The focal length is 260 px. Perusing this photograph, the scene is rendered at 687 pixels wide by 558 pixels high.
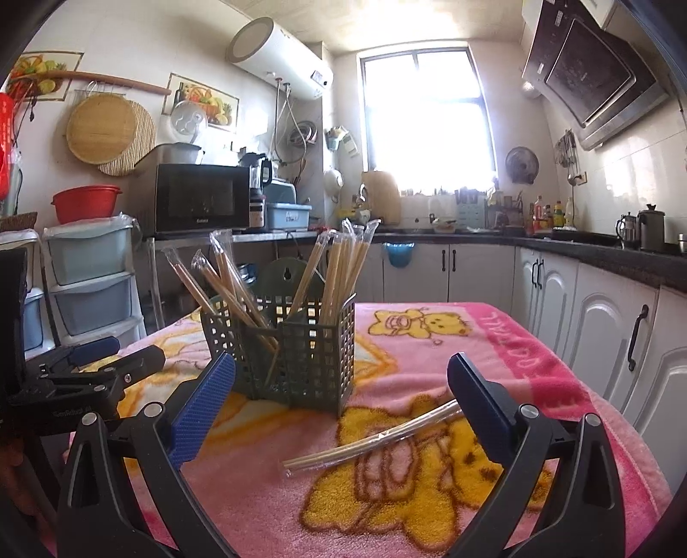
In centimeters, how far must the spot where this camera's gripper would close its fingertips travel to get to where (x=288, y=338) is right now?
13.9

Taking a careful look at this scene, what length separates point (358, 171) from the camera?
2.13 m

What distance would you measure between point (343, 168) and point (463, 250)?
4.284 feet

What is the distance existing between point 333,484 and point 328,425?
0.08m

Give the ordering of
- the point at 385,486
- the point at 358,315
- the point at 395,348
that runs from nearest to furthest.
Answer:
the point at 385,486
the point at 395,348
the point at 358,315

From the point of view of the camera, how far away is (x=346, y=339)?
0.903 ft

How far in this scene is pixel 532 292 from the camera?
3.228 feet

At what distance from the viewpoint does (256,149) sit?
1626 millimetres

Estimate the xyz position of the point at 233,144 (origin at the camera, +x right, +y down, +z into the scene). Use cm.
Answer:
(-69.3, -89.4, 143.4)

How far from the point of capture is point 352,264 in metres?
0.29

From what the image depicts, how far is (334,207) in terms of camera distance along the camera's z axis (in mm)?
2140

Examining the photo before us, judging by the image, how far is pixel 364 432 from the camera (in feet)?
0.75

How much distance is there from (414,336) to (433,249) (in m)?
1.13

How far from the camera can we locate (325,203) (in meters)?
2.00

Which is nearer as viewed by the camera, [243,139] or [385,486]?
[385,486]

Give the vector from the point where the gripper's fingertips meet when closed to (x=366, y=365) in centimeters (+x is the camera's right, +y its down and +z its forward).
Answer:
(3.6, 8.4, 23.9)

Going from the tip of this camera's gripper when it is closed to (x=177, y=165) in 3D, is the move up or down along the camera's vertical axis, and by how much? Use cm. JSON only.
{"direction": "up", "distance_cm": 45.8}

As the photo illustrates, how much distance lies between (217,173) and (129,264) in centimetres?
47.4

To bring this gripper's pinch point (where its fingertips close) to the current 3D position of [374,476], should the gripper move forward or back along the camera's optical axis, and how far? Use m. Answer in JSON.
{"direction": "forward", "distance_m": 0.042}

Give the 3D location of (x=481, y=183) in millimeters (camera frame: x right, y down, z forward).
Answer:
(1130, -795, 1795)

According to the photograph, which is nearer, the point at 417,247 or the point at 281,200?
the point at 417,247

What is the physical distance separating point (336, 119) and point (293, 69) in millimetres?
768

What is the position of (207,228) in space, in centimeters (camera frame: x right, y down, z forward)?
(-49.7, -20.2, 87.6)

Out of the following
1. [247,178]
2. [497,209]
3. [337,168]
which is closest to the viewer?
[247,178]

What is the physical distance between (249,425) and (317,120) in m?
2.20

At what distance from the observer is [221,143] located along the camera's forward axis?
4.390 ft

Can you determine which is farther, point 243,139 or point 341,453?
point 243,139
